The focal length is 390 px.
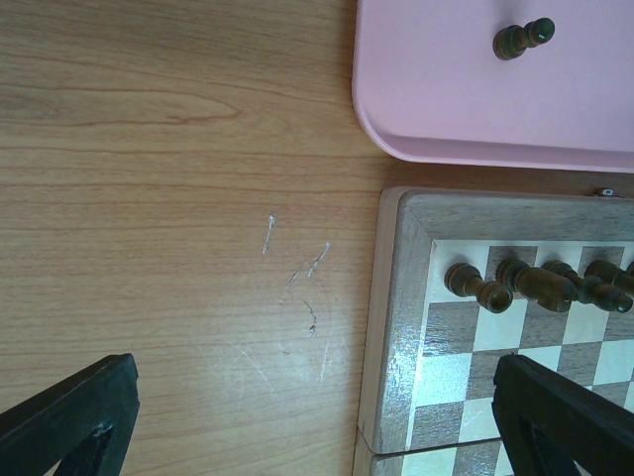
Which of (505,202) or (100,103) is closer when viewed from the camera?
(100,103)

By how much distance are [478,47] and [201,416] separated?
24.0 centimetres

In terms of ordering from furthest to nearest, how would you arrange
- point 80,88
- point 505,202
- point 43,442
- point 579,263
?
point 579,263
point 505,202
point 80,88
point 43,442

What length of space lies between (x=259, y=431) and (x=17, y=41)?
215 millimetres

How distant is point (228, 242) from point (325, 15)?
0.12 metres

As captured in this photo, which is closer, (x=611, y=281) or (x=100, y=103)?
(x=100, y=103)

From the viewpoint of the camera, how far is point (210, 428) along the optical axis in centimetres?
20.9

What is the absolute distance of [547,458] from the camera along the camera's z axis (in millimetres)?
78

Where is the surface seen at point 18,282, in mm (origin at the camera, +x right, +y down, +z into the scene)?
(-131, 19, 170)

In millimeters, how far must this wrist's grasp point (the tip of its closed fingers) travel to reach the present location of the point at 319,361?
126

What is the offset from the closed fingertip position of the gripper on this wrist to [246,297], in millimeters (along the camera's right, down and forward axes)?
(-35, -5, 103)

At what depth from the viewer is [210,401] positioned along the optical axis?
206mm

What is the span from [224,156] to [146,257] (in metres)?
0.06

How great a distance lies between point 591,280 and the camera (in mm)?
185

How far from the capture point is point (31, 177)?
16.2 centimetres

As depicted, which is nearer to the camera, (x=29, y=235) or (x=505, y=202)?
(x=29, y=235)

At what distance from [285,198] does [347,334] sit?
0.08 meters

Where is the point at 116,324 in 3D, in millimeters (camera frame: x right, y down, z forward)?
(-95, 41, 185)

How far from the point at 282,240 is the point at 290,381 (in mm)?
81

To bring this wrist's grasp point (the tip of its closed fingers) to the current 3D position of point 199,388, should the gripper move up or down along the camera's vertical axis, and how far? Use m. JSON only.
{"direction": "down", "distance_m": 0.043}

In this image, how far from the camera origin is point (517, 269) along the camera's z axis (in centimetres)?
19.4

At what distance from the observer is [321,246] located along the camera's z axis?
20.2 cm

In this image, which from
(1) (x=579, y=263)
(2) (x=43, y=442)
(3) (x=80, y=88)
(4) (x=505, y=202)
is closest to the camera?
(2) (x=43, y=442)

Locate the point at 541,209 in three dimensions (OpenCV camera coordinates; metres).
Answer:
(0.119, -0.016, 0.200)

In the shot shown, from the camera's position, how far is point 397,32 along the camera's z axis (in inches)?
7.22

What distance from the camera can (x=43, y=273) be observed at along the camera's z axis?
0.17 meters

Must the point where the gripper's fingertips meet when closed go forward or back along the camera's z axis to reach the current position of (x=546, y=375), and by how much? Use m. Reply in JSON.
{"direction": "back", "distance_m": 0.018}
